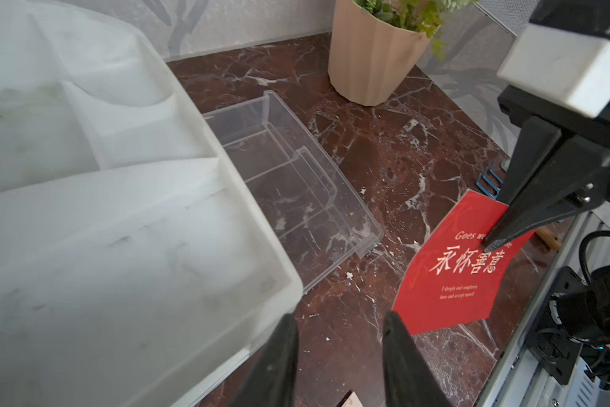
What is the distance that the fingertips are from the red card near 453,276 (cm)? Round it. Leave out the unit.
11

